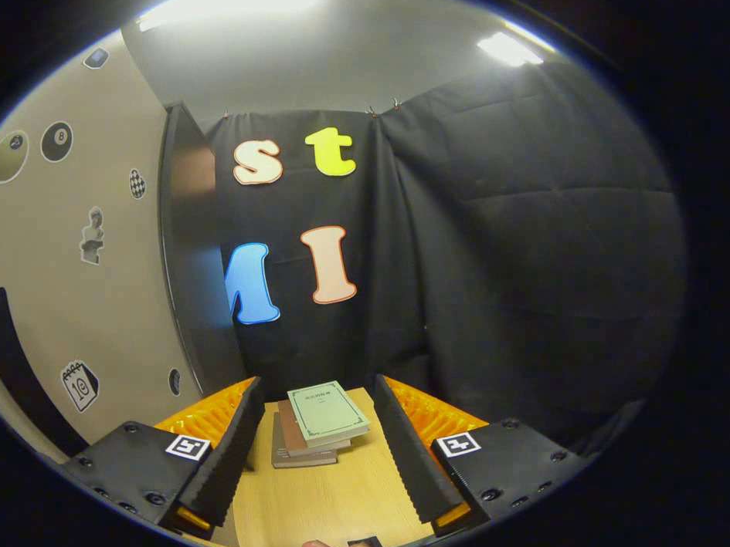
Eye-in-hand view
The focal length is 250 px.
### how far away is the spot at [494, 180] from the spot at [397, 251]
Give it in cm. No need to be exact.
About 47 centimetres.

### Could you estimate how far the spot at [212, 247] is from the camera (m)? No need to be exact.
About 0.51 metres.

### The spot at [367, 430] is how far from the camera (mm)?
About 508 millimetres.

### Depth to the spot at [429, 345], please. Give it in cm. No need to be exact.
About 83 centimetres.

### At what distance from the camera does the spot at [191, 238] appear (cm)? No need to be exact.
About 37 centimetres.

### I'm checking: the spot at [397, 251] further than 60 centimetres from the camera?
Yep.

